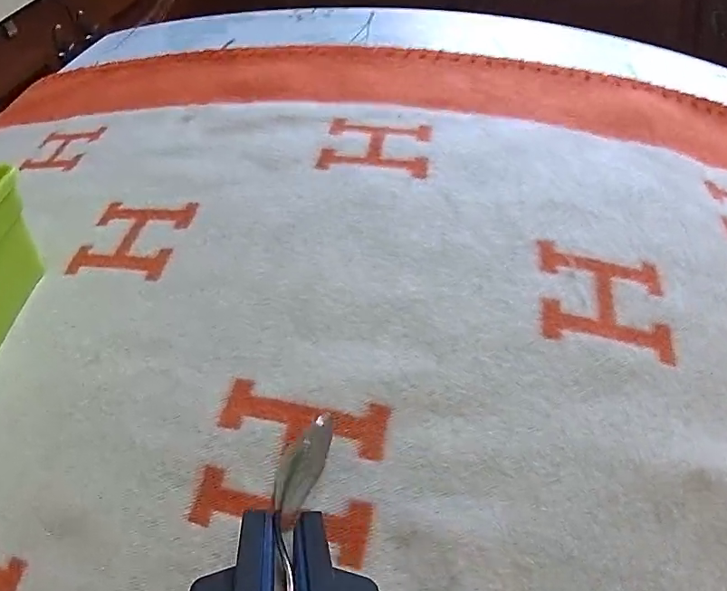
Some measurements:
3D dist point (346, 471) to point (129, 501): 2.3 inches
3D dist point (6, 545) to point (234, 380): 3.3 inches
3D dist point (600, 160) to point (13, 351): 10.0 inches
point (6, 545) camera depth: 4.8 inches
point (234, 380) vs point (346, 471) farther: Point (234, 380)
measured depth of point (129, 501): 5.2 inches
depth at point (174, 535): 4.9 inches
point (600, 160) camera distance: 9.0 inches
